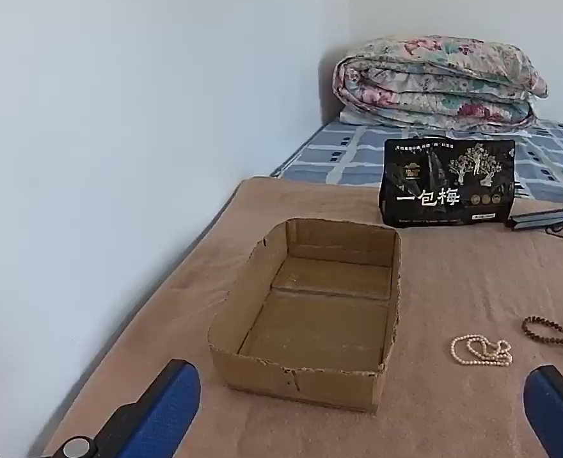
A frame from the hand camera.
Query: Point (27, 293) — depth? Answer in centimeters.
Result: 35 cm
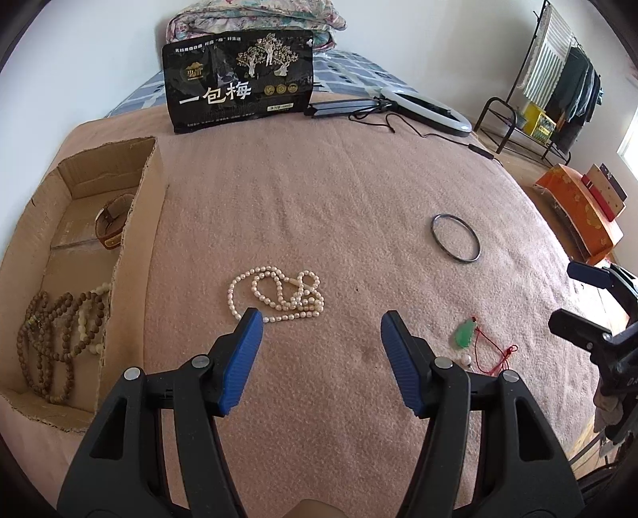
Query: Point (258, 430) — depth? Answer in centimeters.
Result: 12 cm
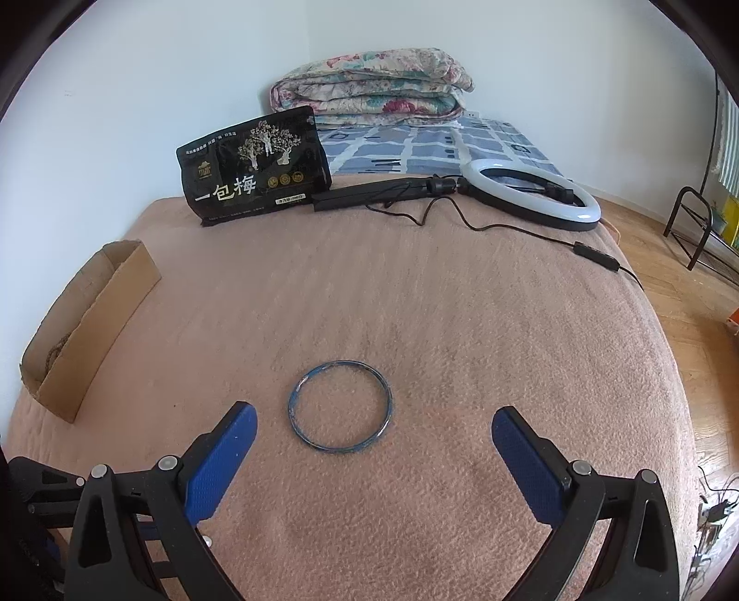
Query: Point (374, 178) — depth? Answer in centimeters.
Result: 44 cm
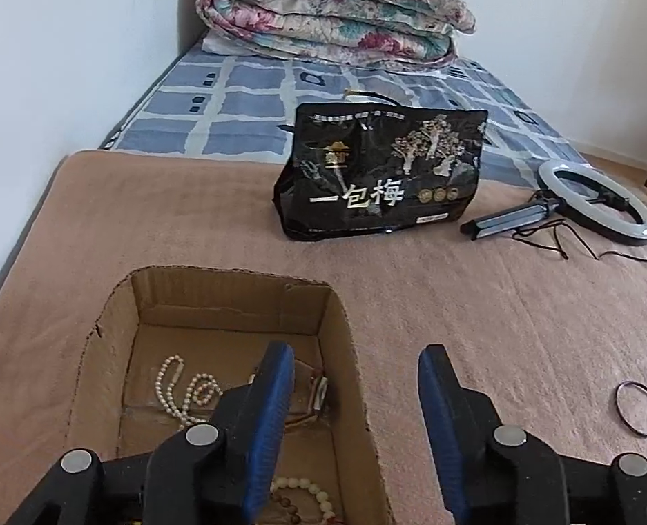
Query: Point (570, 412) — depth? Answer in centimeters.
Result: 33 cm
